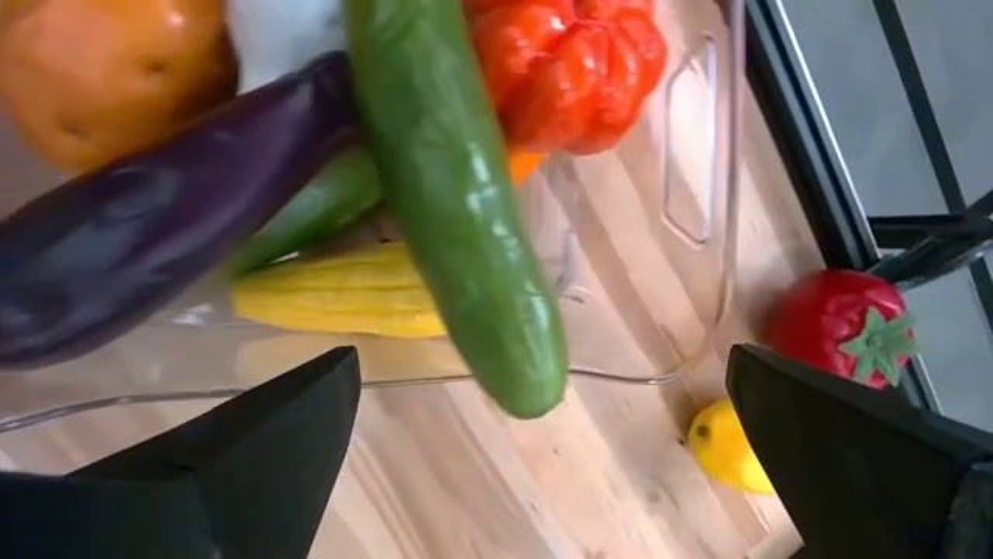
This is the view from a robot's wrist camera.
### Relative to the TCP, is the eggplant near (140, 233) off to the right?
no

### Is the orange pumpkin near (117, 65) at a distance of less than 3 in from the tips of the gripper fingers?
no

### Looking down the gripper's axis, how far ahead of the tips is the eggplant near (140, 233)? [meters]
0.045 m

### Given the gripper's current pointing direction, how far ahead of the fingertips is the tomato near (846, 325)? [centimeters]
14.2 cm

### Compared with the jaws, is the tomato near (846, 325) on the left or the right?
right

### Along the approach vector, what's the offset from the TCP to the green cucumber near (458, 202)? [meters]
0.051 m

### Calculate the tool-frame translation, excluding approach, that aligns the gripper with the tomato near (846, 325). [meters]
0.168 m right / 0.057 m down

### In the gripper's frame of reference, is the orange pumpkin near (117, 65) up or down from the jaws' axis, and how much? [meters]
0.064 m up

